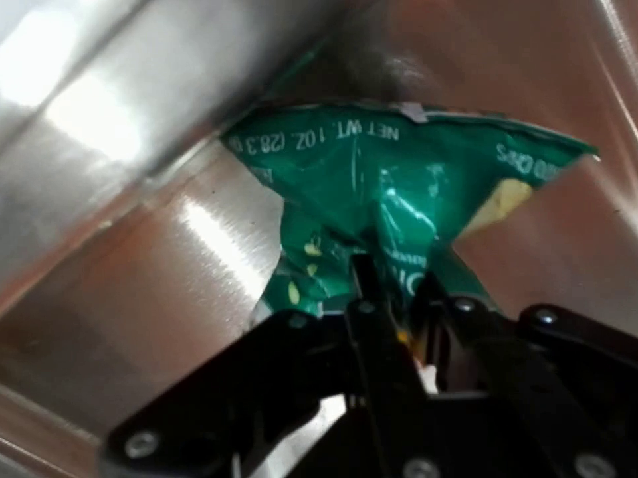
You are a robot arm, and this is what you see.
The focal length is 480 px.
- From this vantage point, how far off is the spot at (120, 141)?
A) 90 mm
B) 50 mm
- A
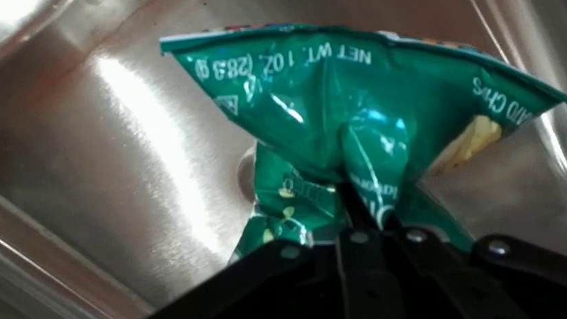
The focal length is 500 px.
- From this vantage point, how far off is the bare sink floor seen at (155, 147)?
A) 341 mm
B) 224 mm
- A
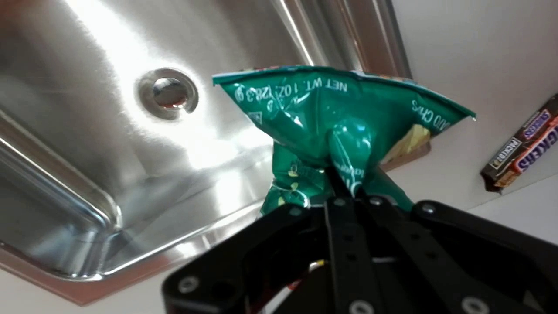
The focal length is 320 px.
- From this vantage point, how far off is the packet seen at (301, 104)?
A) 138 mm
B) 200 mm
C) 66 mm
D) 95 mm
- A
